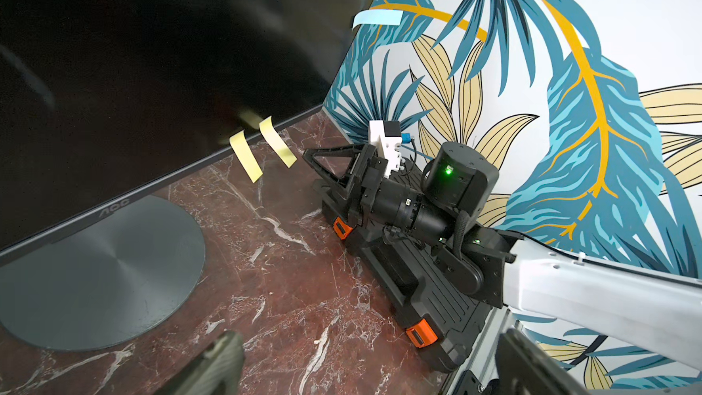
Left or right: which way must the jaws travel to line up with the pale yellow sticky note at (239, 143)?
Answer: left
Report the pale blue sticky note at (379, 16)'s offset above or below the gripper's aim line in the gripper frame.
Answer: 121 mm up
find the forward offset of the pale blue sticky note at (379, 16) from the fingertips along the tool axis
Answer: about 349 mm
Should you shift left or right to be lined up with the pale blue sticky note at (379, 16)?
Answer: right
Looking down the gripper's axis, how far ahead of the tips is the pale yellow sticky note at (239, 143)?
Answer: about 255 mm
